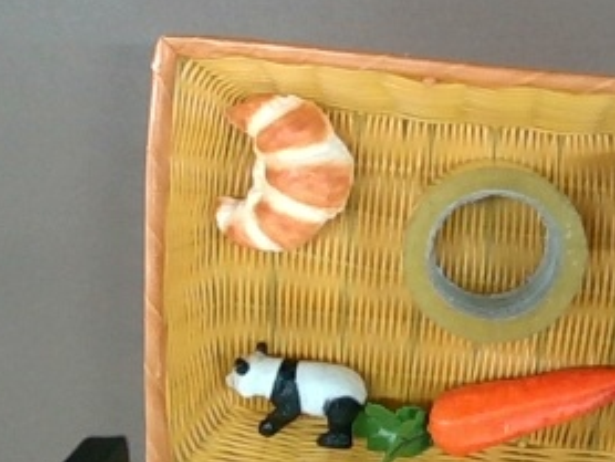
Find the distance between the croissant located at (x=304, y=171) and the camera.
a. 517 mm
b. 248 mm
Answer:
a. 517 mm
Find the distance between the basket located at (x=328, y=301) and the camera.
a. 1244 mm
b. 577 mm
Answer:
b. 577 mm
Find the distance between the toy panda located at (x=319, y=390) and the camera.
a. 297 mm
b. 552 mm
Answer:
b. 552 mm
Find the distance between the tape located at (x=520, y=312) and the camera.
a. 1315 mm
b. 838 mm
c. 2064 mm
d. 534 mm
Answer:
d. 534 mm
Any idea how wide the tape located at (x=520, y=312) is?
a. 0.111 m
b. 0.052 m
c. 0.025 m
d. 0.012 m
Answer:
a. 0.111 m
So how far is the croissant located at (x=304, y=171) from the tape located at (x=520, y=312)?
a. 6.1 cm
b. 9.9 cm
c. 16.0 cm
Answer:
c. 16.0 cm
